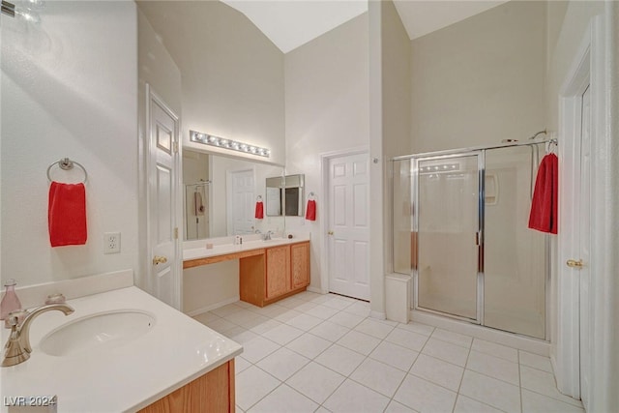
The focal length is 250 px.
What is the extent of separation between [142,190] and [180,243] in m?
0.80

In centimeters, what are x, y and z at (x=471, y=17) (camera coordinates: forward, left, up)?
(312, -201, 235)

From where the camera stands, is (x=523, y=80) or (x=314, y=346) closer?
(x=314, y=346)

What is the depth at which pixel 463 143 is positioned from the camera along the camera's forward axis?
3.19 metres

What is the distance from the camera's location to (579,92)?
162cm

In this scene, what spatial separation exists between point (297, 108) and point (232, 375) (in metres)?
3.77

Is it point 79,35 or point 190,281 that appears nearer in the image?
point 79,35

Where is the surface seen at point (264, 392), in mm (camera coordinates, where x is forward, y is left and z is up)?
(1763, 316, -1304)

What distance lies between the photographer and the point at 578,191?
5.32 ft

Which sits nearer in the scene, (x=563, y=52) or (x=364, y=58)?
(x=563, y=52)

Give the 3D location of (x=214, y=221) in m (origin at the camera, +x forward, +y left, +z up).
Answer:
(3.20, 1.22, -0.20)

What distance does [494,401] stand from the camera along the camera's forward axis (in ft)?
5.45

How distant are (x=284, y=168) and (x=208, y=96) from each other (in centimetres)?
155

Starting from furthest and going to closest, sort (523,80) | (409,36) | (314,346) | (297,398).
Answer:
1. (409,36)
2. (523,80)
3. (314,346)
4. (297,398)

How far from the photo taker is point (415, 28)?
340 cm

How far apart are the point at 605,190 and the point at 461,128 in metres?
2.66

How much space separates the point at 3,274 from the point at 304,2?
383cm

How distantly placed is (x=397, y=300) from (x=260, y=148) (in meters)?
2.72

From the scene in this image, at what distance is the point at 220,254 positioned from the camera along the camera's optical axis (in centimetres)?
273

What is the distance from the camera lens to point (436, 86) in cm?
337

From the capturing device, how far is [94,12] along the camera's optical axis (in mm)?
1410

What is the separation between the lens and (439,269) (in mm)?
3303

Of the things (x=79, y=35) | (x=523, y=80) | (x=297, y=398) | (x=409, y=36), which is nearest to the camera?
(x=79, y=35)
